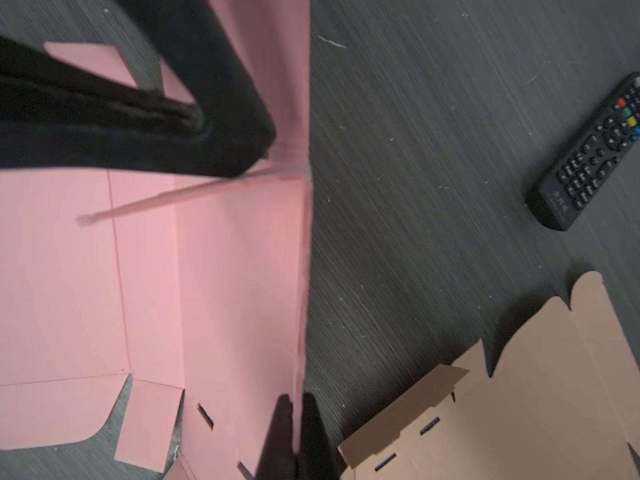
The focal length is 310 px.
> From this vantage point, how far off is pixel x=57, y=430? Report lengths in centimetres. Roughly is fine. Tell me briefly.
Depth: 19 cm.
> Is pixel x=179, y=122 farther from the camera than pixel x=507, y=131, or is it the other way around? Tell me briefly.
It's pixel x=507, y=131.
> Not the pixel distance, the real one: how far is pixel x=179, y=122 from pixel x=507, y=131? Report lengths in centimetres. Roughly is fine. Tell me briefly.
Just about 30 cm.
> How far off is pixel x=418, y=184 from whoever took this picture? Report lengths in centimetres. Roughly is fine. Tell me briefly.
Close to 26 cm.
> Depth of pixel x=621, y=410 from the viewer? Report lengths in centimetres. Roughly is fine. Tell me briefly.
Looks like 32 cm.
